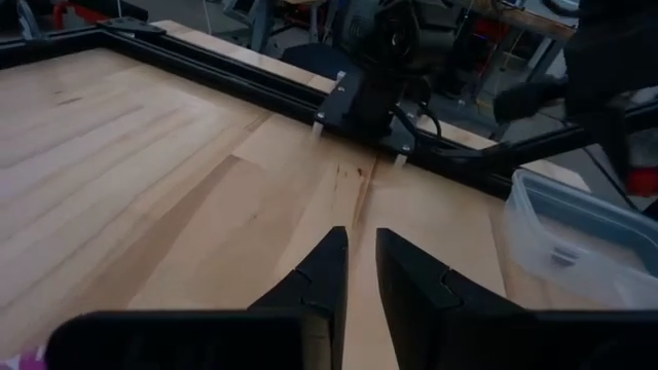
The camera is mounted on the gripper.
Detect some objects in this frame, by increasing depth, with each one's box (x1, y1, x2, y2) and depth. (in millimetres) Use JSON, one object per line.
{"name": "clear plastic container", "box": [505, 170, 658, 309], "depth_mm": 371}
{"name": "black metal frame", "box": [0, 17, 658, 198], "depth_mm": 402}

